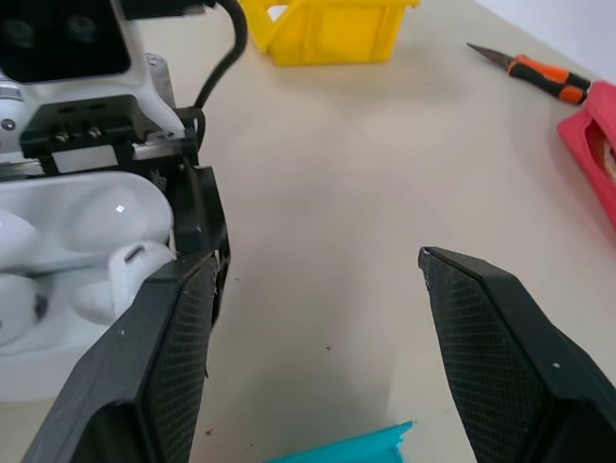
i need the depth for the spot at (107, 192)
Roughly 4.5 in.
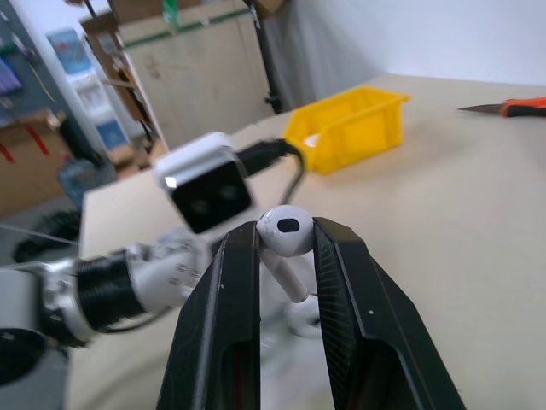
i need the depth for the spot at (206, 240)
Roughly 8.5 in.
